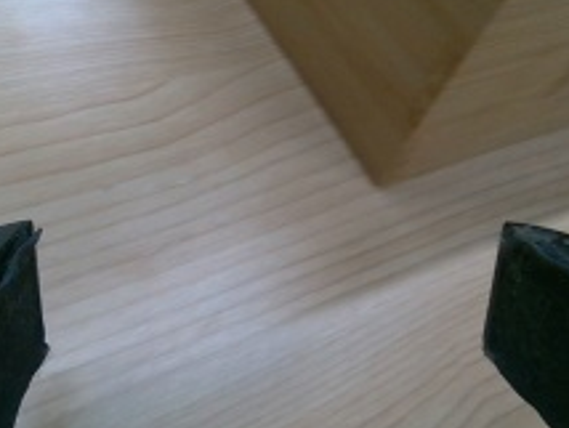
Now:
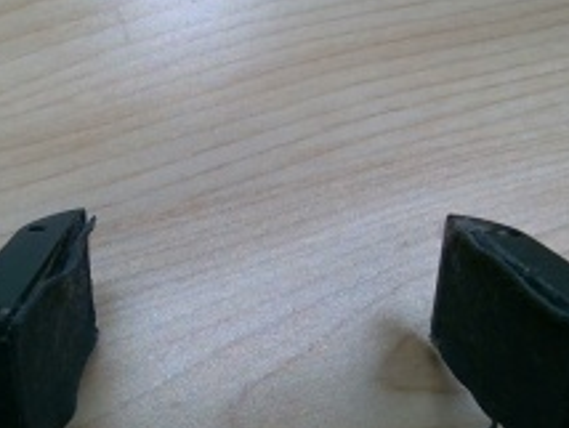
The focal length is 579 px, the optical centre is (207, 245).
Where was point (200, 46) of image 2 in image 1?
out of view
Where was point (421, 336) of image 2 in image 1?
moved
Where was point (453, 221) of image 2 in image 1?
on the gripper
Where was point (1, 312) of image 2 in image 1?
on the gripper
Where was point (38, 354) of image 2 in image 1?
on the gripper
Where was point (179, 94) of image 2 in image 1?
out of view
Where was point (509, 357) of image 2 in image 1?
on the gripper
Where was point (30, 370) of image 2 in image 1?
on the gripper
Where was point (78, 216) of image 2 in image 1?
on the gripper
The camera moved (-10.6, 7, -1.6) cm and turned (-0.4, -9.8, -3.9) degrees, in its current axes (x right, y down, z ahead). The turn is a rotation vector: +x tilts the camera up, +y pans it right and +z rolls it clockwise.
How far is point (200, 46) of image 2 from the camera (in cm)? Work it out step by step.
In image 1: out of view, so can't triangulate
Depth by eye ≈ 14.4 cm
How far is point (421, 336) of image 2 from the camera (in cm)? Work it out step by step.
In image 1: it moved, so can't triangulate
Depth by eye ≈ 11.0 cm
